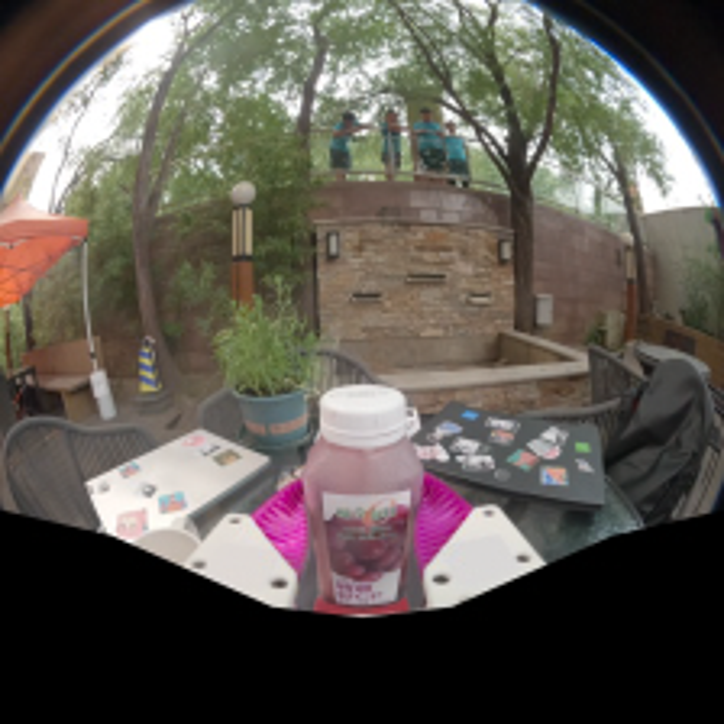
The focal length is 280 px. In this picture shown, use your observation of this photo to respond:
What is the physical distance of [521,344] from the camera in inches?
112.19

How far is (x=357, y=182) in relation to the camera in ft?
9.820

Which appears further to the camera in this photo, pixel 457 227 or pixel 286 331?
pixel 457 227

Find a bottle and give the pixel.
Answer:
(360, 492)

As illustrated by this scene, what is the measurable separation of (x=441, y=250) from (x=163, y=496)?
3414 millimetres

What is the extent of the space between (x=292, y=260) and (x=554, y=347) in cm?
273.2

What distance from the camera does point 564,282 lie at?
3.343 metres

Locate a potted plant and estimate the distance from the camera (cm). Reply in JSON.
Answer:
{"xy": [269, 357], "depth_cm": 45.0}

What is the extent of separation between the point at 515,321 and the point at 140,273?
4684 millimetres

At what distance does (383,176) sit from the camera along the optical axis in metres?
2.999

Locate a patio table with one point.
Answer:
[612, 518]

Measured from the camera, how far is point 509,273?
3242 millimetres

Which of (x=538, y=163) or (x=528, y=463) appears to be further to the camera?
(x=538, y=163)

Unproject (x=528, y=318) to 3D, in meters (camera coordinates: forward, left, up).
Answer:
(3.336, -2.232, 0.570)

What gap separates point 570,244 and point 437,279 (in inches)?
98.36

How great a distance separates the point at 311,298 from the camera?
310.2 cm

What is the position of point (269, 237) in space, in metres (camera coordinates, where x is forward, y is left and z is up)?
(2.391, 0.888, 1.162)

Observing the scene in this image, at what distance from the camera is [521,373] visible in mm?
1758

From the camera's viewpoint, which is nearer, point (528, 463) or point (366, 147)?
point (528, 463)

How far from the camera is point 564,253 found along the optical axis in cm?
323.9
